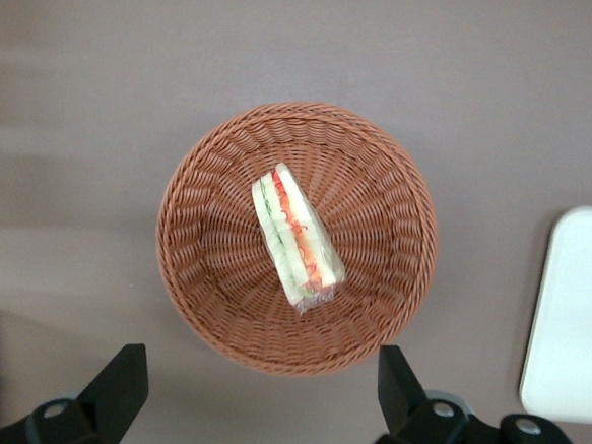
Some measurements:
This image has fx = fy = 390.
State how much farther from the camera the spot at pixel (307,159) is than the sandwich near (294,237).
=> 7.0cm
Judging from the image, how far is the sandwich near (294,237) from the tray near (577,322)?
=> 37.8cm
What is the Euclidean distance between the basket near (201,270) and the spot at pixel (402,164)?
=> 25.2cm
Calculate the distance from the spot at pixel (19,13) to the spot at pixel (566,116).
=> 61.1cm
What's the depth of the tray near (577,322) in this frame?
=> 47.7cm
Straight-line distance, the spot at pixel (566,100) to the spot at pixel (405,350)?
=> 34.1cm
